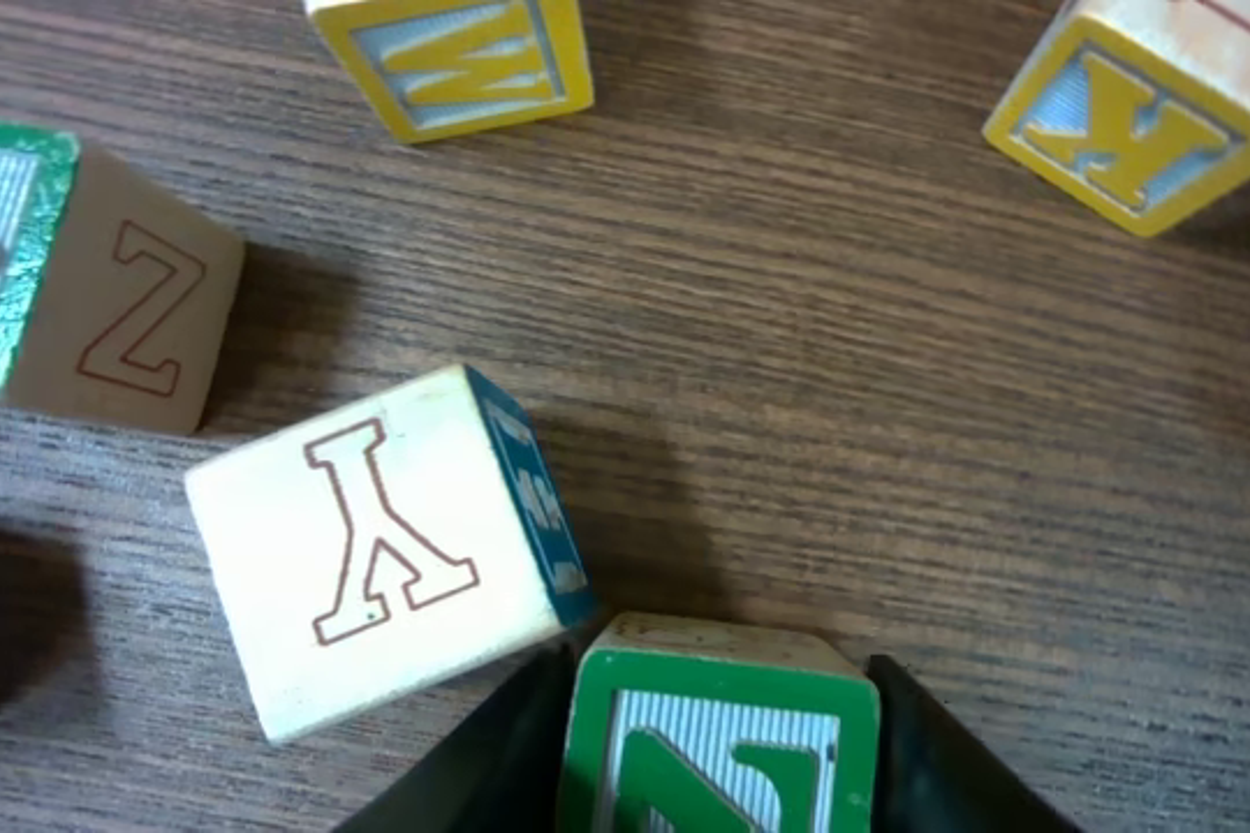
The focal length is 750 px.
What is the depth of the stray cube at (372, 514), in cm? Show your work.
Actual size ~ 2.9 cm
Edges: (333, 413), (437, 681)
Size in pixels = sqrt((437 - 333)**2 + (681 - 413)**2) = 287 px
Distance = focal length * actual size / size in pixels = 750 * 2.9 / 287 = 7.6 cm
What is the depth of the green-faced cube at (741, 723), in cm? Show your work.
Actual size ~ 3.0 cm
Edges: (570, 723), (878, 723)
Size in pixels = 878 - 570 = 308 px
Distance = focal length * actual size / size in pixels = 750 * 3.0 / 308 = 7.3 cm
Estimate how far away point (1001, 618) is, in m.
0.105
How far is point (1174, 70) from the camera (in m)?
0.086
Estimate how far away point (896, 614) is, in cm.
10.5
